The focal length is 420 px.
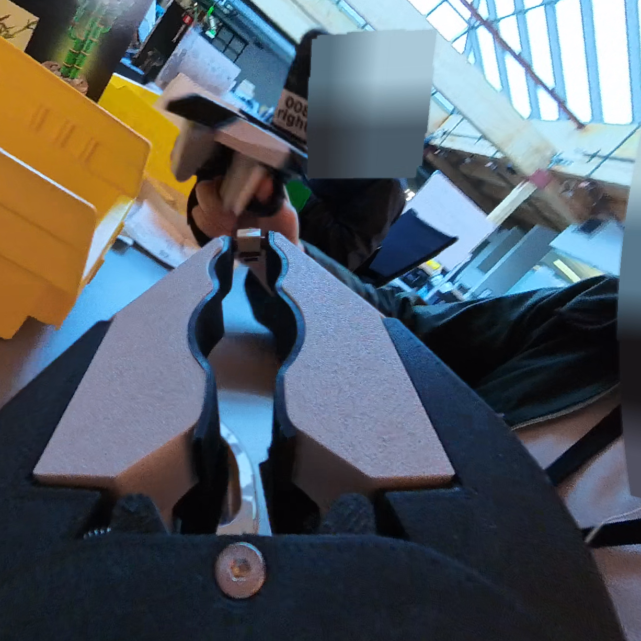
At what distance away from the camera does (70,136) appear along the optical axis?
323 mm

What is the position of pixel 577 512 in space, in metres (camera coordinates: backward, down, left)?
(-0.343, 0.128, -0.171)

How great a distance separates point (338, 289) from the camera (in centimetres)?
10.7

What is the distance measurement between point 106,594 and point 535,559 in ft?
0.176

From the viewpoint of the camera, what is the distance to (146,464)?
6.5 centimetres

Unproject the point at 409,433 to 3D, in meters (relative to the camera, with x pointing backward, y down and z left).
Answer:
(-0.076, 0.018, -0.014)

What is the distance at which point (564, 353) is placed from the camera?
430mm

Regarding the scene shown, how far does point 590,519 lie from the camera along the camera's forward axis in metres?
0.336

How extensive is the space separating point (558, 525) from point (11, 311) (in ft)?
0.787

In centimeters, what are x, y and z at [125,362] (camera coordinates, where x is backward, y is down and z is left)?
(-8.0, 0.8, 4.0)

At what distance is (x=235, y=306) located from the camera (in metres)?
0.486

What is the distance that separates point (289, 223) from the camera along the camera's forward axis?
0.347 metres

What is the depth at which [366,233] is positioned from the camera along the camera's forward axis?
1230mm

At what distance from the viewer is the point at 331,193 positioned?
1.196 m
